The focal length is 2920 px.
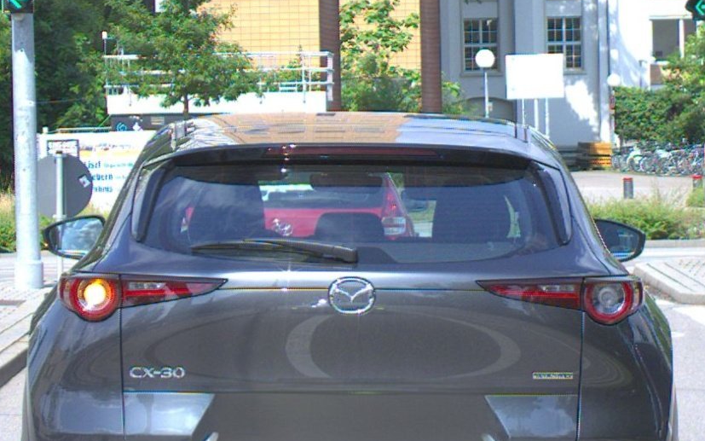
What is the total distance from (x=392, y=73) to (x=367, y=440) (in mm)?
67750

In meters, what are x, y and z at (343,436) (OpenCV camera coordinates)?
(-0.02, 0.55, 7.55)

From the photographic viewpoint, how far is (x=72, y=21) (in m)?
70.8

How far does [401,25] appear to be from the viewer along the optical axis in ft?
256

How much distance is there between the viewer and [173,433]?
7.39m

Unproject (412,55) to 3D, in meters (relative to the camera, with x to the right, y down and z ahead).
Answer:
(1.60, -4.39, 78.19)

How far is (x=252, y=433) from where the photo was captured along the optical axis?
724 centimetres

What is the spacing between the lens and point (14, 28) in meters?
65.2

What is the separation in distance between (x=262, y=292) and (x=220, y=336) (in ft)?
0.52

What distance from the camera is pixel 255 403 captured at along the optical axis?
7291 mm

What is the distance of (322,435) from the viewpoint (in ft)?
24.7

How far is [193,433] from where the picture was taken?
7361 millimetres

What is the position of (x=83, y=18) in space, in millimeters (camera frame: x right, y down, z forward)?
(-6595, -4931, 71553)

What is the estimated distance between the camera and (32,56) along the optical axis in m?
65.3
